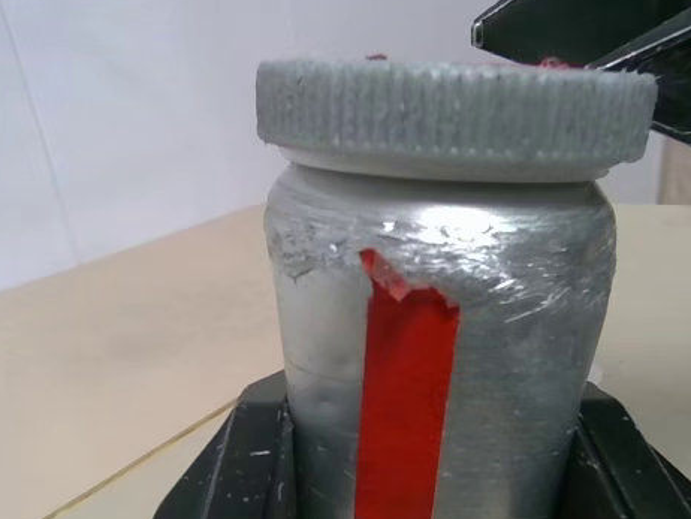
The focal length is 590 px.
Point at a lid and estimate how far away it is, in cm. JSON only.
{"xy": [461, 123], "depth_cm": 5.6}
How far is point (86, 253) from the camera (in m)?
0.69
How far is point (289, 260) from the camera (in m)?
0.07
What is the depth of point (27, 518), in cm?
27.0
